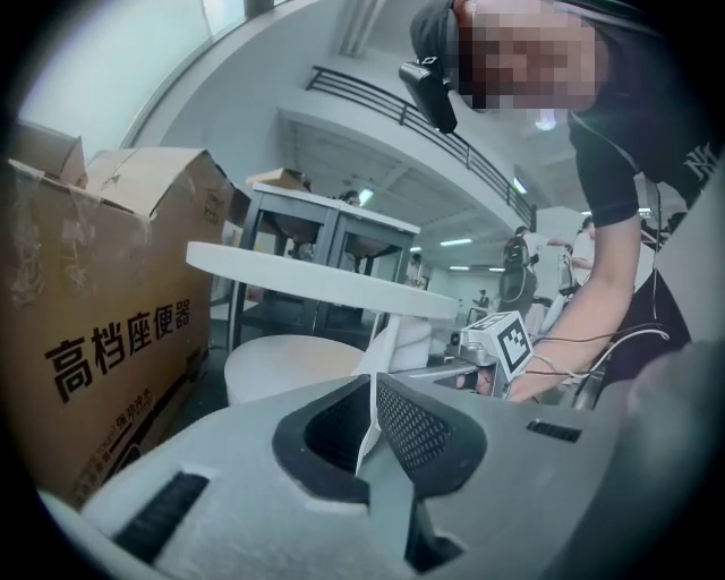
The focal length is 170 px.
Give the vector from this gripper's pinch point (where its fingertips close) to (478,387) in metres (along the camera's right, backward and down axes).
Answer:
(0.131, -0.070, 0.071)

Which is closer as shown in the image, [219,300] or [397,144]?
[219,300]

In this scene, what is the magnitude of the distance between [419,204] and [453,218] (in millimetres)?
918

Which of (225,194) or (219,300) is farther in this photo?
(219,300)

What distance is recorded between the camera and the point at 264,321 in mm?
693

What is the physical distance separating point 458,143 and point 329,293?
416.6cm

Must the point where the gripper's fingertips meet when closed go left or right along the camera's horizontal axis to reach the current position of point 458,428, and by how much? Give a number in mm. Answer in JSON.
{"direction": "right", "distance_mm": 25}

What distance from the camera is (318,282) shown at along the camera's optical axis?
5.29 inches

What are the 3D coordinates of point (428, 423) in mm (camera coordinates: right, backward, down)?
(26, -62, 58)

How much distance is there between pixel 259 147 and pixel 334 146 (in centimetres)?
143.1

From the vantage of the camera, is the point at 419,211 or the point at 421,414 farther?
the point at 419,211

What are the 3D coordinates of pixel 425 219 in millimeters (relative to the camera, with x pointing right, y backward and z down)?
(1521, -4328, -1954)

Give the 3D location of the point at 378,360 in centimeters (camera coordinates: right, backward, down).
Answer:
(1.0, -16.9, 7.2)

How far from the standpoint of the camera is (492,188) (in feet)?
9.77

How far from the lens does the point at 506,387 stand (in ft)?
0.55

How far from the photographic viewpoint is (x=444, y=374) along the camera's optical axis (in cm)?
17.2

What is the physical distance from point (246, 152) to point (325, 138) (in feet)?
5.24

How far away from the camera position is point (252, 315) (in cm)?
68.8

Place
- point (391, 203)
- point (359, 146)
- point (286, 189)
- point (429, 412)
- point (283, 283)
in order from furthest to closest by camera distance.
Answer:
point (391, 203) → point (359, 146) → point (286, 189) → point (283, 283) → point (429, 412)

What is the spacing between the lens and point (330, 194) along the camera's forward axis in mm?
4192

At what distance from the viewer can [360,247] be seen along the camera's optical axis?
1009 mm

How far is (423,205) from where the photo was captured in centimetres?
372.3

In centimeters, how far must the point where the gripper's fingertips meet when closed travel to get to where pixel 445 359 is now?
15.5

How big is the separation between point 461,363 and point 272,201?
2.831 ft

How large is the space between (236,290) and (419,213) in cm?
453.6

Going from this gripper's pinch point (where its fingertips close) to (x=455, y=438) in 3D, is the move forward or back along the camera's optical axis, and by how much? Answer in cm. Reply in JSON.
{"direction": "back", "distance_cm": 6.3}

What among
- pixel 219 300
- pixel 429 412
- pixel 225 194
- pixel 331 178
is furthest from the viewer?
pixel 331 178
